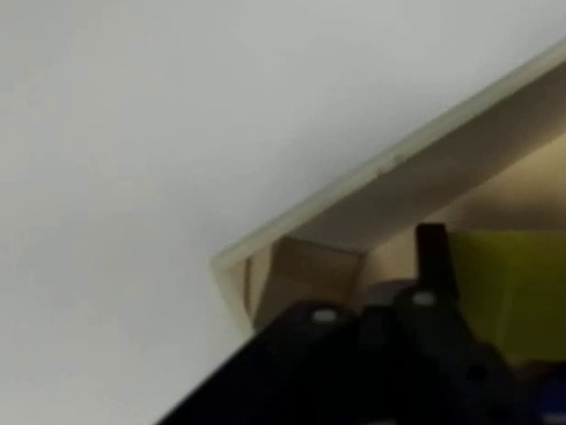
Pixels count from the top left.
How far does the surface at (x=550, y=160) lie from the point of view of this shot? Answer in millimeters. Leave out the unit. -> 191
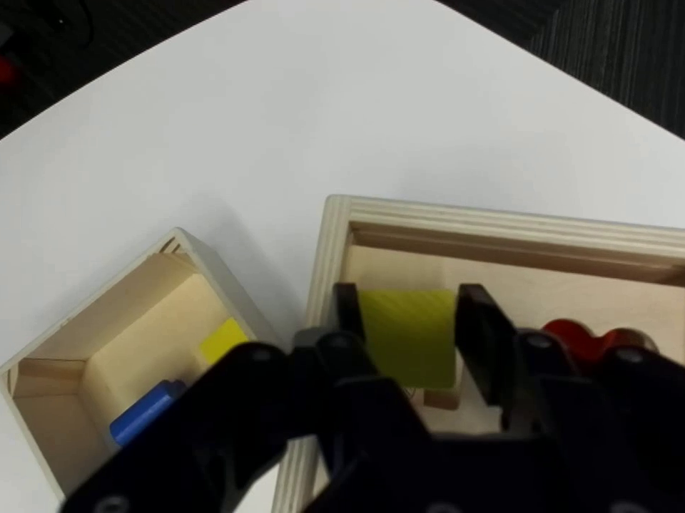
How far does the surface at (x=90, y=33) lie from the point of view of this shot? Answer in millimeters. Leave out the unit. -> 1319
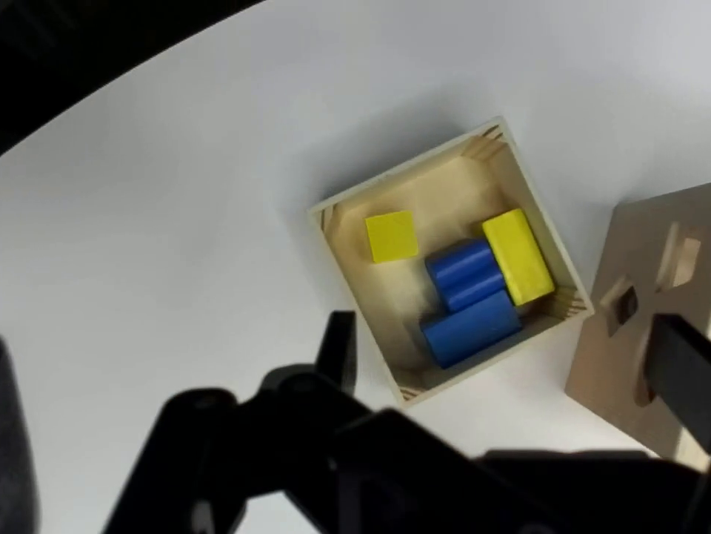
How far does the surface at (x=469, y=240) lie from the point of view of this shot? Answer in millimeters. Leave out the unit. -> 357
